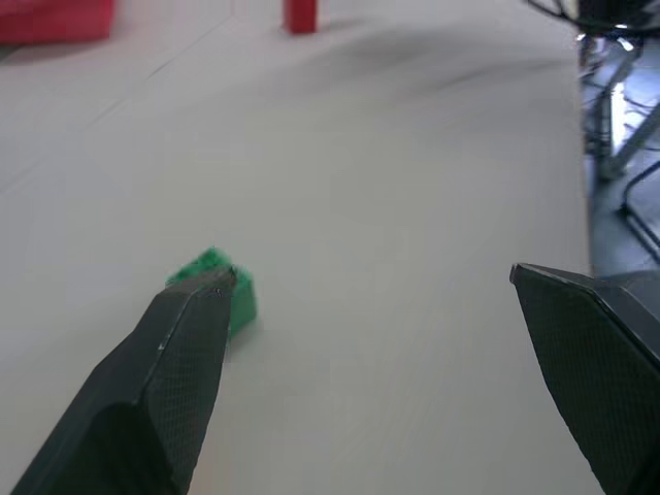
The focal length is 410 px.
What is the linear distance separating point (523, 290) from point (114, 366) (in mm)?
86

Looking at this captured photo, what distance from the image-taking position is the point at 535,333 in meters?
0.091

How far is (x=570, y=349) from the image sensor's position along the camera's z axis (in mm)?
77

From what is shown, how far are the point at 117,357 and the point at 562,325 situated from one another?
8.1cm

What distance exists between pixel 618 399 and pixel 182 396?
0.232 ft

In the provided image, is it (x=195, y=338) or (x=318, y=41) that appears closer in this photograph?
(x=195, y=338)

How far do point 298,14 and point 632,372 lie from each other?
1.553 feet

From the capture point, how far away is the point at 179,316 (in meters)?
0.068

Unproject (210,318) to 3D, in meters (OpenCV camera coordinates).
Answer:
(-0.024, 0.014, 0.082)

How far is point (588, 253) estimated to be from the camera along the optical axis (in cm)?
25.1

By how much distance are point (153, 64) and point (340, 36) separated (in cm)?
19.9

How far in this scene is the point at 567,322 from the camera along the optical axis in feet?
0.256

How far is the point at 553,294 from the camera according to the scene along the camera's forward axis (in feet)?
0.271

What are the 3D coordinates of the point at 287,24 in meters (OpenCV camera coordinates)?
(-0.048, -0.252, 0.451)

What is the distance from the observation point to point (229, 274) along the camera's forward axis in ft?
0.319

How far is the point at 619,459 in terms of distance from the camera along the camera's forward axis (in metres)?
0.065

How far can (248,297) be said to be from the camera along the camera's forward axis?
193 millimetres

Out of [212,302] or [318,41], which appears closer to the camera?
[212,302]

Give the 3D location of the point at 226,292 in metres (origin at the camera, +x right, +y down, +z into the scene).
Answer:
(-0.024, 0.010, 0.094)

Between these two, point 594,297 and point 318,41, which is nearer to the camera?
point 594,297

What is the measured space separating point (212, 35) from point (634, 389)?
497 mm
